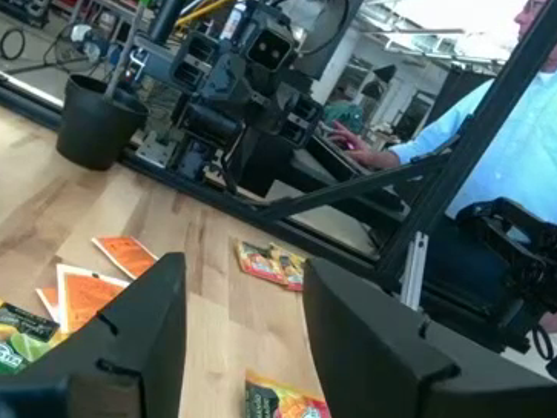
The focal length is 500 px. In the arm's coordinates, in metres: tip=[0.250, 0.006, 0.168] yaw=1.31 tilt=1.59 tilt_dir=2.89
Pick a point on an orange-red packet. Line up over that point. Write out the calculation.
Orange-red packet: at (121, 248)
Where the gripper would land: below the picture
Gap right in the picture: about -0.015 m
Gap up in the picture: about 0.366 m
Picture right, in the arm's axes = (cos(yaw), sin(yaw)) = (cos(1.31), sin(1.31)) = (0.258, 0.966)
Picture up, in the arm's axes = (-sin(yaw), cos(yaw)) = (-0.966, 0.258)
Move = gap right * picture right + gap up * picture up = -0.015 * (0.258, 0.966) + 0.366 * (-0.966, 0.258) = (-0.357, 0.080) m
New position = tip + move = (0.250, 0.006) + (-0.357, 0.080) = (-0.107, 0.086) m
Length of the move = sqrt((-0.357)^2 + 0.080^2) = 0.366 m
Lined up before moving (within 0.02 m)? 0.366 >= 0.02, so no
